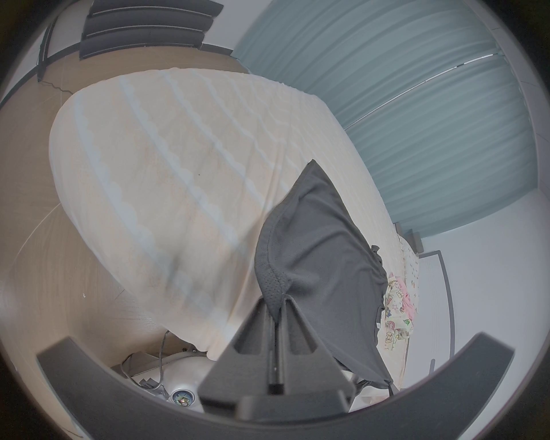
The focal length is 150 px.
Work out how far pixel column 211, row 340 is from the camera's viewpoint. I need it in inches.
5.2
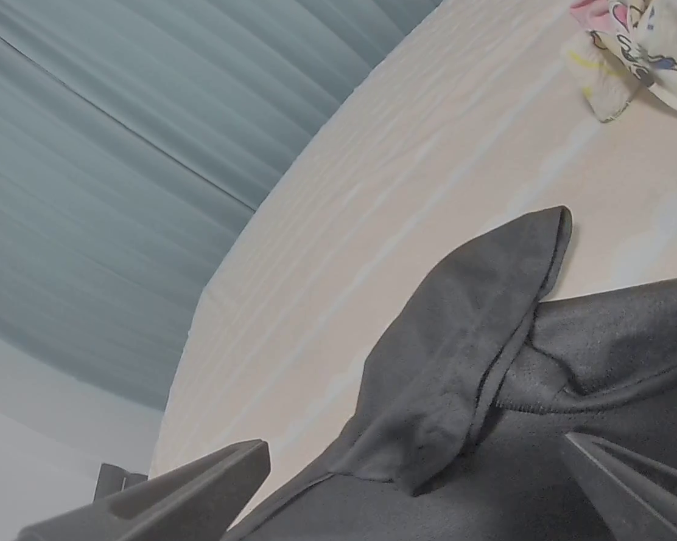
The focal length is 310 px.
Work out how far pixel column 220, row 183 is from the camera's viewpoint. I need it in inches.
52.9
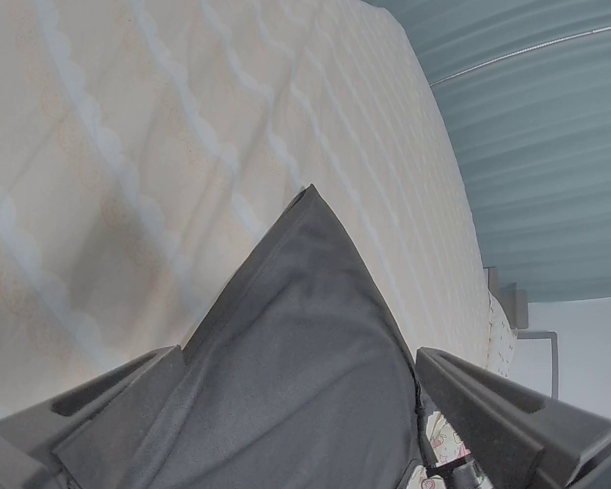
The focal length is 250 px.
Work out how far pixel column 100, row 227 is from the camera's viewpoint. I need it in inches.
5.0
